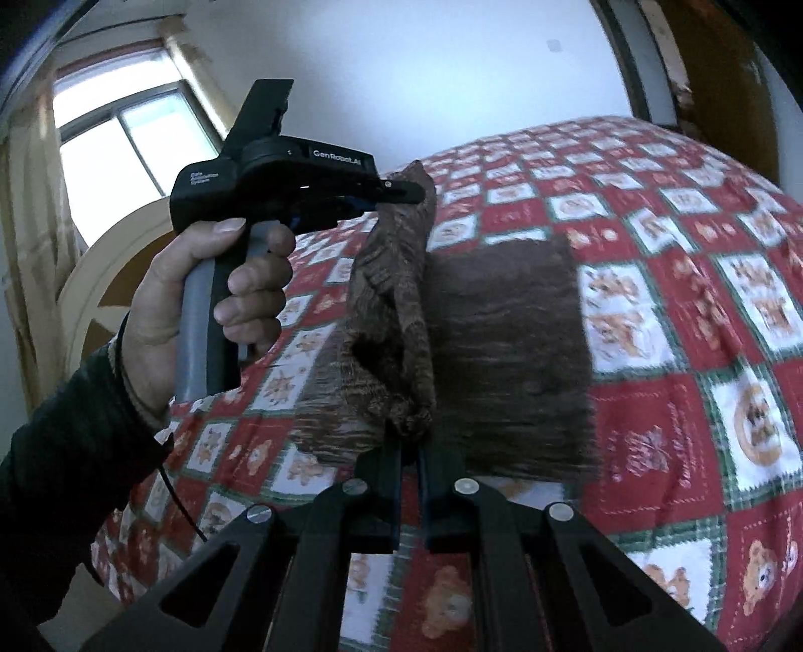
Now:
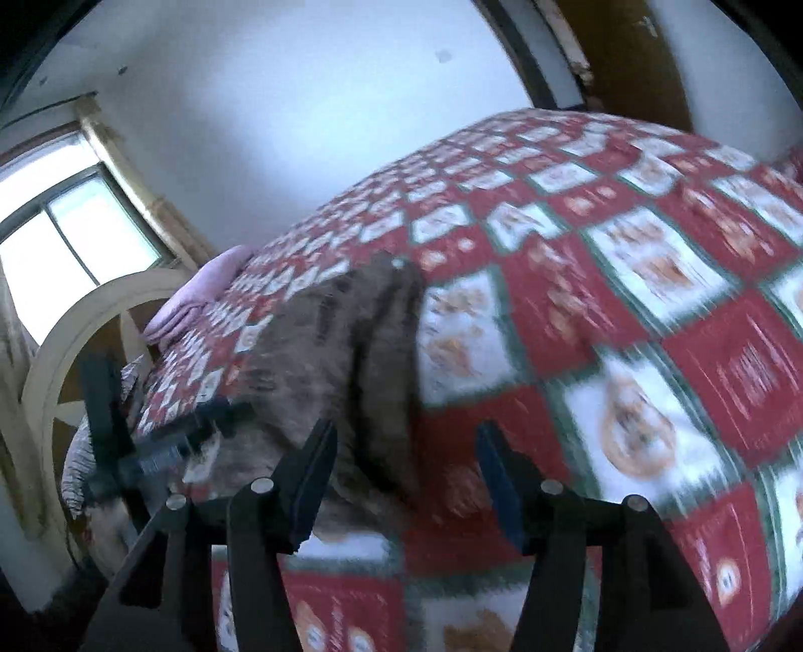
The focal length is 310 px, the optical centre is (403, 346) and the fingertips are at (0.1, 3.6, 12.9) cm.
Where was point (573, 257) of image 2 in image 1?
[708, 277]
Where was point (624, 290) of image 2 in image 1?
[748, 317]
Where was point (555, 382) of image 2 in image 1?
[705, 376]
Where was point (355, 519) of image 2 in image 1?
[536, 469]
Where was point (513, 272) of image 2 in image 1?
[660, 274]
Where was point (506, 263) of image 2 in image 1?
[652, 264]
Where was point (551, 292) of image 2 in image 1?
[697, 301]
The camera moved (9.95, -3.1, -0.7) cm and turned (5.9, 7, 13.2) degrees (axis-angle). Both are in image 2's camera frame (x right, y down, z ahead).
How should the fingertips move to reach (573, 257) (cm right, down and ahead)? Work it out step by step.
Same point in image 1: (708, 277)
Lens distortion: too large to triangulate
Estimated depth ≈ 22.3 cm
Right of the camera ≈ 14.1 cm
Down from the camera ≈ -7.5 cm
From the fingertips = (right, down, depth) − fingertips = (14.1, -7.5, 22.3) − (0.1, 3.6, 12.9) = (14.0, -11.1, 9.4) cm
Would closing now pinch that exact spot? no
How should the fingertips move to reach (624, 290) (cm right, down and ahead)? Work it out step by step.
Same point in image 1: (748, 317)
Lens distortion: too large to triangulate
Estimated depth ≈ 17.3 cm
Right of the camera ≈ 15.3 cm
Down from the camera ≈ -3.9 cm
From the fingertips = (right, down, depth) − fingertips = (15.3, -3.9, 17.3) − (0.1, 3.6, 12.9) = (15.2, -7.5, 4.4) cm
Would closing now pinch that exact spot? no
